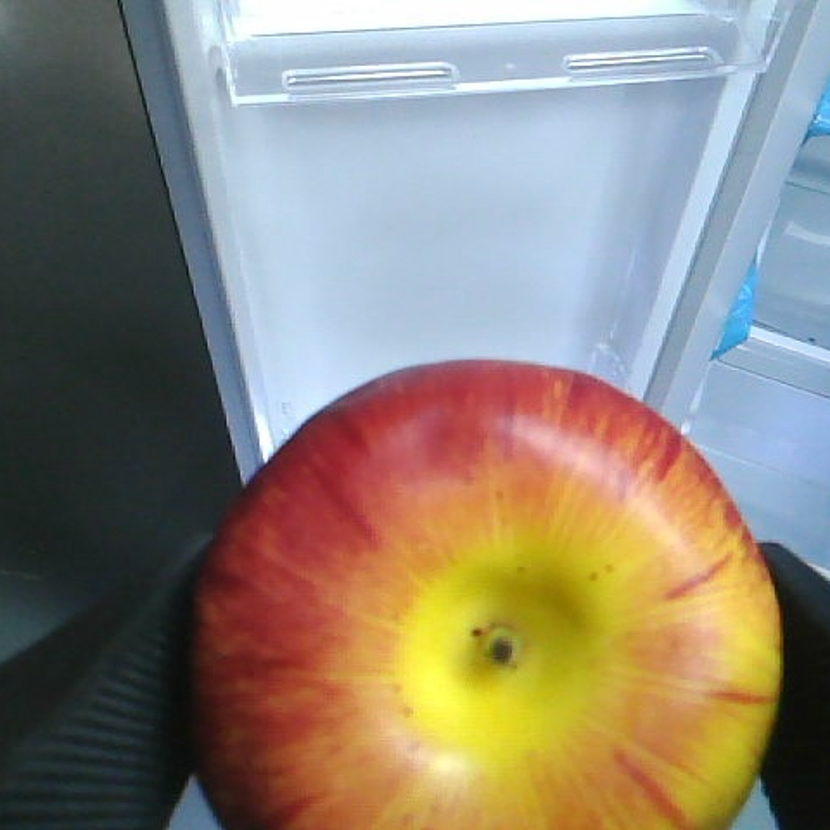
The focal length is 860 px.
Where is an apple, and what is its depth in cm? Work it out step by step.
Position in the image: (490, 590)
Edges: (197, 595), (773, 595)
Size in the image = 773 − 197 = 576 px
Physical size ≈ 6.5 cm
Distance from the camera = focal length × physical size / size in the image = 860 × 6.5 / 576 = 9.7 cm
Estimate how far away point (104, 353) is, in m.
1.63
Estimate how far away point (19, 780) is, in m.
0.07
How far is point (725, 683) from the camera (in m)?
0.08
